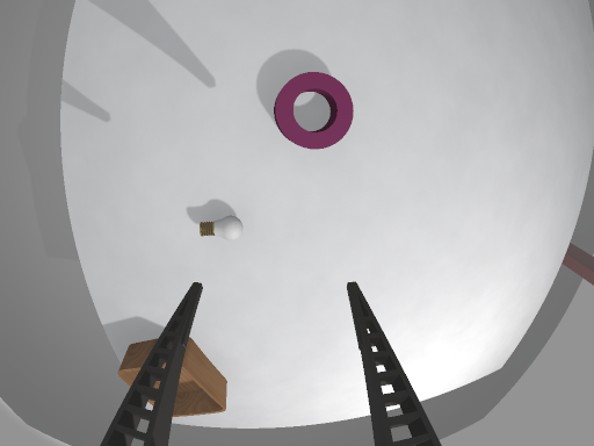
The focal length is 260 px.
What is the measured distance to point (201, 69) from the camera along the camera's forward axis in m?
0.164

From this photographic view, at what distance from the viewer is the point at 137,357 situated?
226mm

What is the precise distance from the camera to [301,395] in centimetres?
32.5

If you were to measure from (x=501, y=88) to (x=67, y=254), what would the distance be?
1627 millimetres

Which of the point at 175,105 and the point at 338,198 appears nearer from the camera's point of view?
the point at 175,105

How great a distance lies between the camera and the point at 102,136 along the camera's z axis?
16.8cm

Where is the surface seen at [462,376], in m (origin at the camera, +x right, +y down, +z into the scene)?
(0.353, 0.328, 0.410)

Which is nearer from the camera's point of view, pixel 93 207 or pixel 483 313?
pixel 93 207

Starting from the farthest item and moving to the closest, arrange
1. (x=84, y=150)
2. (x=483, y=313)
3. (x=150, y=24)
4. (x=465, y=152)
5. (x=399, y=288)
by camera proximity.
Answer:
1. (x=483, y=313)
2. (x=399, y=288)
3. (x=465, y=152)
4. (x=84, y=150)
5. (x=150, y=24)

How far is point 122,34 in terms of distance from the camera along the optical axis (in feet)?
0.454

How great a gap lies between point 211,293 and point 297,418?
0.301 metres

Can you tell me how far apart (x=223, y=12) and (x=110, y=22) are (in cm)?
10.0

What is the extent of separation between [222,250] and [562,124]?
1.634 ft

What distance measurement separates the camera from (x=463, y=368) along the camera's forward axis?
1.290 feet

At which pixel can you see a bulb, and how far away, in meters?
(223, 228), 0.195 meters

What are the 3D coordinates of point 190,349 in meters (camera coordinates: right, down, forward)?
(-0.115, 0.136, 0.243)

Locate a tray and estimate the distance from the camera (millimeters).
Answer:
(187, 388), 286 millimeters

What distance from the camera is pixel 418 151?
0.214m

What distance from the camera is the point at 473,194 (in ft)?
0.789
